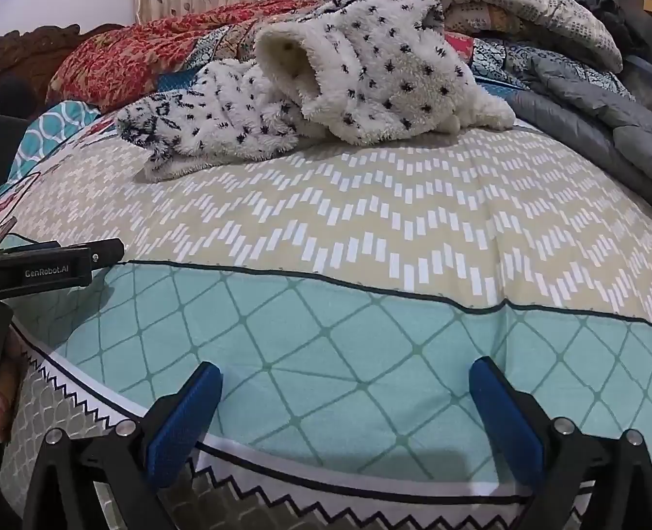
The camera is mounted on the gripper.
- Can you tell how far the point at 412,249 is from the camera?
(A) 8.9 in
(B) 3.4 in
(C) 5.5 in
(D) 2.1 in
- C
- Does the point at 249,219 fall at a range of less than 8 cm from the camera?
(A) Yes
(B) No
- B
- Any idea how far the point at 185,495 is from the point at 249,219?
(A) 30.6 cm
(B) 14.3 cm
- B
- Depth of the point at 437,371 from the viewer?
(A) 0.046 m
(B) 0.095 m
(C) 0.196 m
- B
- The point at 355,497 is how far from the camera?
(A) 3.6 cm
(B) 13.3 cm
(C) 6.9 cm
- C
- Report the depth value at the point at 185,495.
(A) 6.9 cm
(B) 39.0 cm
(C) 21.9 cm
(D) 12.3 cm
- A
